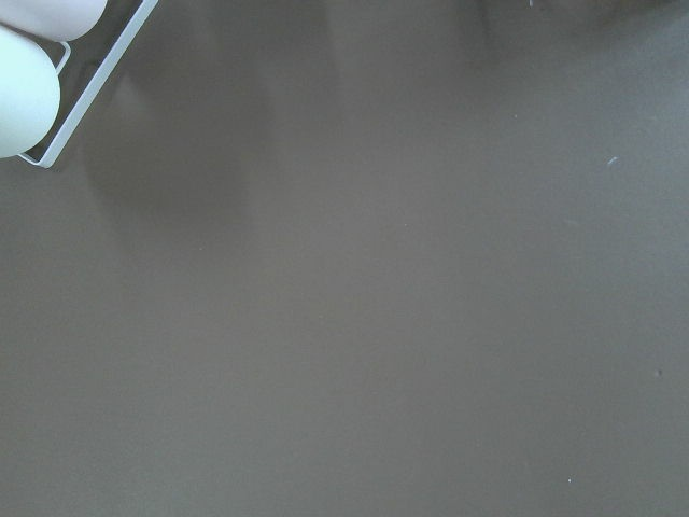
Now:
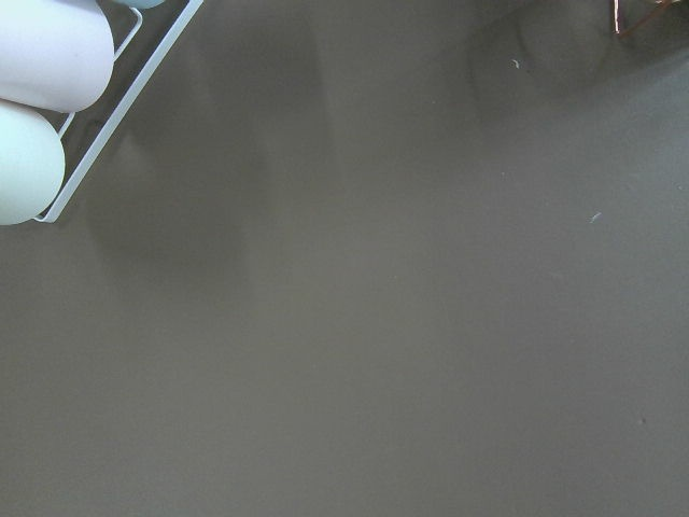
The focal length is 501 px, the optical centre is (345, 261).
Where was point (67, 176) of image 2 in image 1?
[62, 115]
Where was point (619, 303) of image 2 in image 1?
[635, 250]
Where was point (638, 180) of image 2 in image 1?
[656, 123]
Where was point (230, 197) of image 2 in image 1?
[233, 141]
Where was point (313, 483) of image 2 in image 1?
[320, 435]
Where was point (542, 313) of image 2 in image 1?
[555, 261]
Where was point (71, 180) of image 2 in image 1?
[68, 121]
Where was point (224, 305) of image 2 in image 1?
[227, 252]
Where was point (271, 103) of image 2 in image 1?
[275, 43]
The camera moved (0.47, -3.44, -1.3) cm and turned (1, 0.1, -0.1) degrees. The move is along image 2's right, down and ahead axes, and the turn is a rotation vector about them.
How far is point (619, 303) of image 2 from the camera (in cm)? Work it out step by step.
Same point in image 1: (635, 250)
Lens distortion: small
Corrected for the turn = (635, 250) rotated by (-1, -0.1, 0.1) degrees = (634, 259)
Disparity in y = 259 - 303 = -44 px
Pixels from centre = 259 - 261 = -2 px
Depth = (focal length * move down - pixels from centre * move ahead) / disparity = (501 * (-3.44) - (-2) * (-1.3)) / (-44) = (-1723.44 - 2.6) / (-44) = -1726.04 / (-44) = 39.2 cm
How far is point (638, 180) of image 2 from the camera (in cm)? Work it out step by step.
Same point in image 1: (656, 123)
Lens distortion: small
Corrected for the turn = (656, 123) rotated by (-1, -0.1, 0.1) degrees = (654, 133)
Disparity in y = 133 - 180 = -47 px
Pixels from centre = 133 - 261 = -128 px
Depth = (focal length * move down - pixels from centre * move ahead) / disparity = (501 * (-3.44) - (-128) * (-1.3)) / (-47) = (-1723.44 - 166.4) / (-47) = -1889.84 / (-47) = 40.2 cm
